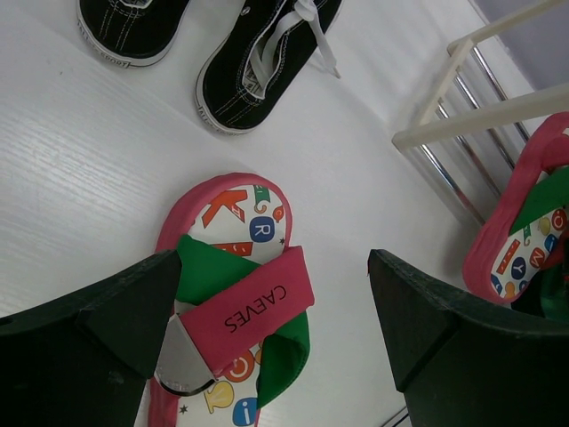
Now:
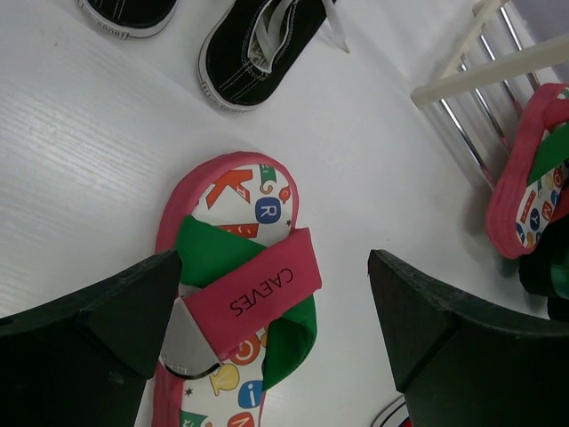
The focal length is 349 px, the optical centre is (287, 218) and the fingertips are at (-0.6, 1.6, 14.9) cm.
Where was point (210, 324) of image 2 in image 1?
[205, 340]
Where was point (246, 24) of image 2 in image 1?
[241, 54]
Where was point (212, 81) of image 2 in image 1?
[209, 106]
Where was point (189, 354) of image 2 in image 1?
[184, 371]
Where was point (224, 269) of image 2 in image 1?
[219, 287]
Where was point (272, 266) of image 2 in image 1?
[266, 283]
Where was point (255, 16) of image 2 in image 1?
[249, 46]
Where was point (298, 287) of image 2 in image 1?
[291, 304]
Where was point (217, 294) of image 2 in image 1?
[212, 310]
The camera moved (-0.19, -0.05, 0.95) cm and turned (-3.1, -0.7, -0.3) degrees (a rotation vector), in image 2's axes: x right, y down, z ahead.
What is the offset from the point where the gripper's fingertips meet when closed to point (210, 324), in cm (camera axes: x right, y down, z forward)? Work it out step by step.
Same point in image 1: (205, 340)
Lens distortion: small
Without the rotation = (205, 340) rotated by (3.1, 0.7, 0.3) degrees = (210, 318)
Parallax in y = 318 − 324 = -6 px, too small to triangulate
Depth by eye ≈ 22.0 cm
Right of the camera = (x − centre x) × depth / focal length = (210 − 287) × 22.0 / 349 = -4.9 cm
Down from the camera = (y − centre y) × depth / focal length = (324 − 218) × 22.0 / 349 = 6.7 cm
From the fingertips = (right, down, depth) − fingertips = (-4.9, 6.7, 22.0) − (-0.6, 1.6, 14.9) = (-4.3, 5.1, 7.1) cm
Between the fingers? no
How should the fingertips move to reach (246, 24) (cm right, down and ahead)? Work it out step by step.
Same point in image 1: (241, 54)
Lens distortion: small
Without the rotation = (241, 54) rotated by (3.1, 0.7, 0.3) degrees = (245, 30)
Parallax in y = 30 − 24 = 6 px, too small to triangulate
Depth by eye ≈ 23.3 cm
Right of the camera ≈ -2.7 cm
Down from the camera ≈ -13.1 cm
From the fingertips = (right, down, depth) − fingertips = (-2.7, -13.1, 23.3) − (-0.6, 1.6, 14.9) = (-2.1, -14.7, 8.4) cm
Between the fingers? no
